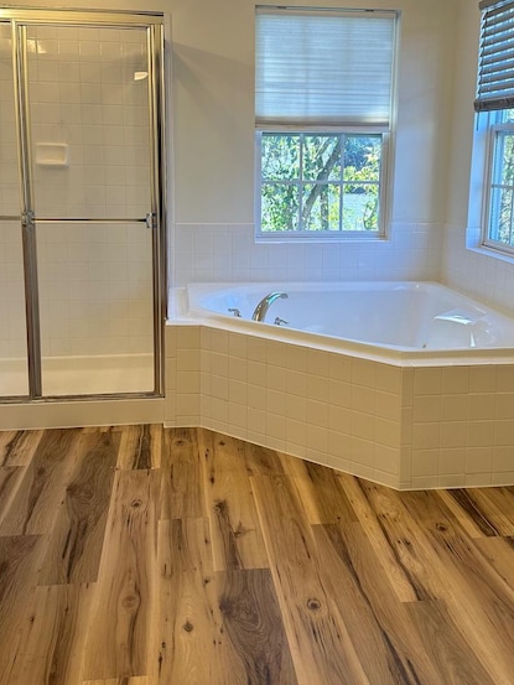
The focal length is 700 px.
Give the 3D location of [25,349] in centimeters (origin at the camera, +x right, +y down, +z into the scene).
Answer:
(-130, 3, 401)

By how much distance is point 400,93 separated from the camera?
399 cm

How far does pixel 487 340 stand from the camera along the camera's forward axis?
10.7ft

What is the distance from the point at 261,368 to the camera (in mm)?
3156

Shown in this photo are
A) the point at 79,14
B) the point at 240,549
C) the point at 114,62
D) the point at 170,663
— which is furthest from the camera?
the point at 114,62

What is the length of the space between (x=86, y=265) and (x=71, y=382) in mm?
683

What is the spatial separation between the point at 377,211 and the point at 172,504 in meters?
2.33

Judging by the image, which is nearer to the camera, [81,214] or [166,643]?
[166,643]

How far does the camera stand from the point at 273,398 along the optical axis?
316 centimetres

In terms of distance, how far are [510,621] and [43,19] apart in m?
2.95

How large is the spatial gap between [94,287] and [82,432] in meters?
1.01

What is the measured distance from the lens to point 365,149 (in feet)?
13.6

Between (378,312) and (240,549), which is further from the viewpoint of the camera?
(378,312)

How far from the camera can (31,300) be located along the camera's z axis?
3.51 metres

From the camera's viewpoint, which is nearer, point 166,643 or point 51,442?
point 166,643

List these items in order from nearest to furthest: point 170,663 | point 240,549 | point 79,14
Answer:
point 170,663, point 240,549, point 79,14

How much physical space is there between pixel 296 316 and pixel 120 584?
201 cm

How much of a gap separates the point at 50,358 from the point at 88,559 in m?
1.91

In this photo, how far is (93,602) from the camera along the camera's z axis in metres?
2.17

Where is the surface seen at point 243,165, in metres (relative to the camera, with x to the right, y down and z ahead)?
(-0.08, -1.03, 4.00)

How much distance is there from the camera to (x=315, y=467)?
10.0ft

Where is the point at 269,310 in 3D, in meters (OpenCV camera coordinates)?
(0.07, -0.18, 3.88)

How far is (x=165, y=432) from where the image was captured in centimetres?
343
